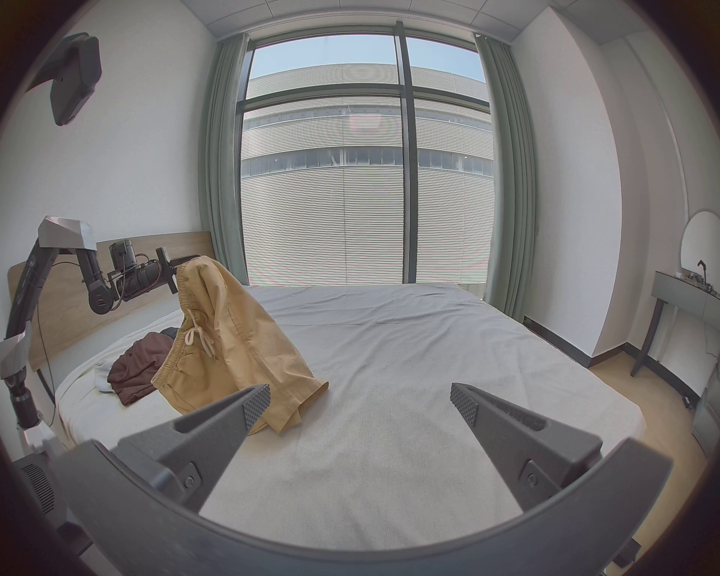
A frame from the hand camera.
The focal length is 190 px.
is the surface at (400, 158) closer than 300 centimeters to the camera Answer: yes
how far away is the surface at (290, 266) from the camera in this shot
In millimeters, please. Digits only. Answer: 1570
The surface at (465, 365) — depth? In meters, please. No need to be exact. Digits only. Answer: 0.51
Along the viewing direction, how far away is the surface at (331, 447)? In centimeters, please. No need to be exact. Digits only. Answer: 31
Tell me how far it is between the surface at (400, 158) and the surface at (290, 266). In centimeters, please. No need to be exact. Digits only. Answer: 126
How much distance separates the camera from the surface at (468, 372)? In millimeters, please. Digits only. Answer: 482
